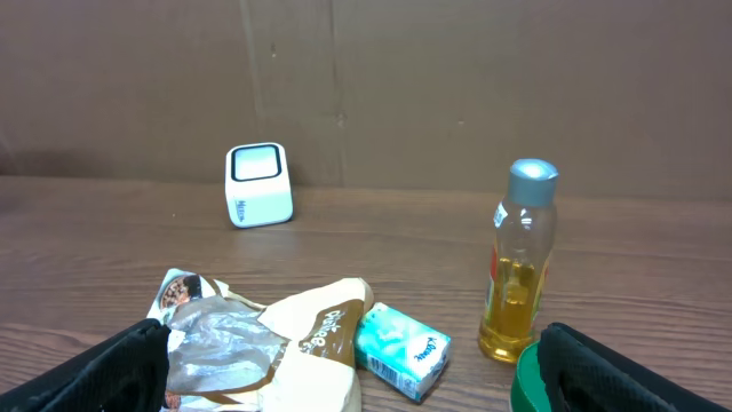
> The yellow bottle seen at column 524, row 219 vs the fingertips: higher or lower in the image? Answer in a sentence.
In the image, the yellow bottle seen at column 524, row 219 appears higher than the fingertips.
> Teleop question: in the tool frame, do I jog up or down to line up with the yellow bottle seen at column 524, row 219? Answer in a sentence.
In the gripper frame, pointing straight at the yellow bottle seen at column 524, row 219 requires the gripper to move down.
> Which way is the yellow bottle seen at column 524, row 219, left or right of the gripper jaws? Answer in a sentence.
Measured against the claw, the yellow bottle seen at column 524, row 219 lies right.
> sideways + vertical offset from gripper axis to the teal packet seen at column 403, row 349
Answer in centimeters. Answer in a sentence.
The in-plane displacement from the gripper axis to the teal packet seen at column 403, row 349 amounts to 3.1 cm to the right and 15.5 cm down.
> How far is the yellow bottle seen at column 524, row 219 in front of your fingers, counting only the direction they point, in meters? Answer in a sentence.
For the fingertips to be even with the yellow bottle seen at column 524, row 219, the arm must advance 0.162 m.
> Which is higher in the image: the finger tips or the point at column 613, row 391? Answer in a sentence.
The finger tips are higher in the image.
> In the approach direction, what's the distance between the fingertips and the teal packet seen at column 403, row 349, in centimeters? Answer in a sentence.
Moving straight along its axis, the tool tip reaches the level of the teal packet seen at column 403, row 349 after 14.7 cm.
